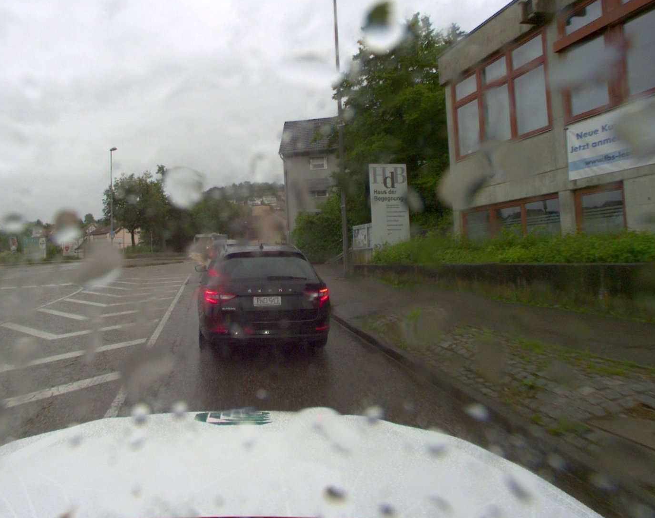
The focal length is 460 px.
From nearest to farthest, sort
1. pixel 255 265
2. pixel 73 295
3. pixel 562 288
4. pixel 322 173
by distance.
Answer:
pixel 255 265 < pixel 562 288 < pixel 73 295 < pixel 322 173

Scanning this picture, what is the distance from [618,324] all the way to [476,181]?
26.6ft

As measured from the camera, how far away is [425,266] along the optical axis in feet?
40.7

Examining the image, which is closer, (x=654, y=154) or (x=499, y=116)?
(x=654, y=154)

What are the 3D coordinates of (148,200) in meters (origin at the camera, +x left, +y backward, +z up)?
(17.50, -41.85, 5.59)

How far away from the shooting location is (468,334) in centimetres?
631

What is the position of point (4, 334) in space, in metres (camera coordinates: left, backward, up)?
(5.47, -6.89, -1.29)

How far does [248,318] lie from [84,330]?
12.5ft

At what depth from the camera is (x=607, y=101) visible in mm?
10958

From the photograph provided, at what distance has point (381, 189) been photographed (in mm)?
16142

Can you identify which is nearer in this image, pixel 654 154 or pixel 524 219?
pixel 654 154

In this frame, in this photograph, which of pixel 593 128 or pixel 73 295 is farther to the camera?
pixel 73 295

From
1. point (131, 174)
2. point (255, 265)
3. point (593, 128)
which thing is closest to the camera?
point (255, 265)

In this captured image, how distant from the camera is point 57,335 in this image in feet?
22.5

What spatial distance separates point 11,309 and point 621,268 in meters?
11.5

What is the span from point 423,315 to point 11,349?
6.04m

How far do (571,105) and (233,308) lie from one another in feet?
32.2

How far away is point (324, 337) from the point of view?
18.0 ft

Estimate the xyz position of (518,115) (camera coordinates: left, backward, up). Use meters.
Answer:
(-4.65, -13.06, 3.67)

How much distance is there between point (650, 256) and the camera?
7.63 m

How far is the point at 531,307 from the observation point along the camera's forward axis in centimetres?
883

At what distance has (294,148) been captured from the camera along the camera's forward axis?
109ft

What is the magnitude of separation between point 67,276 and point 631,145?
19.1 m
